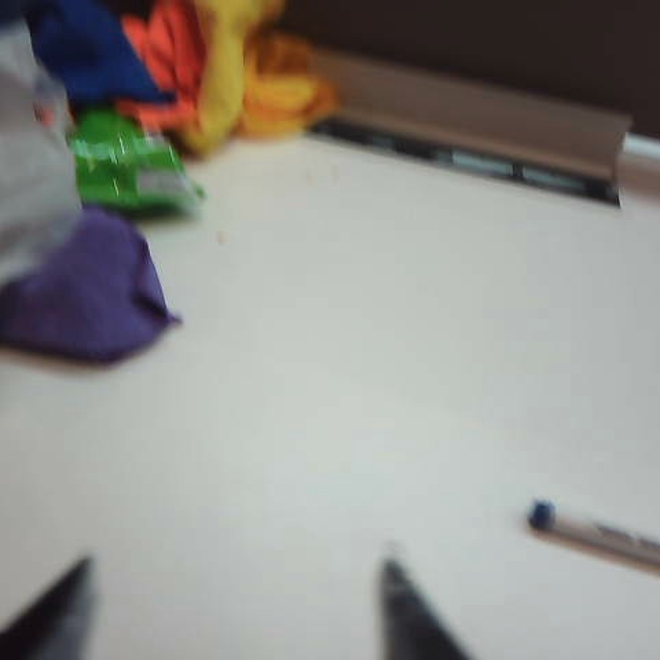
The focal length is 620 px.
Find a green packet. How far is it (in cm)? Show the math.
Position in the image: (129, 168)
Endpoints: (136, 125), (136, 208)
Size in the image = 208 − 125 = 83 px
Actual size ≈ 7.3 cm
Distance = focal length × actual size / size in the image = 620 × 7.3 / 83 = 54.5 cm
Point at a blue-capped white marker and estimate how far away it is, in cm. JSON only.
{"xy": [546, 519], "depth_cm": 35.8}
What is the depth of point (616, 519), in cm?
37.6
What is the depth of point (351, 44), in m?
0.73
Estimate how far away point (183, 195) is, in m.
0.55
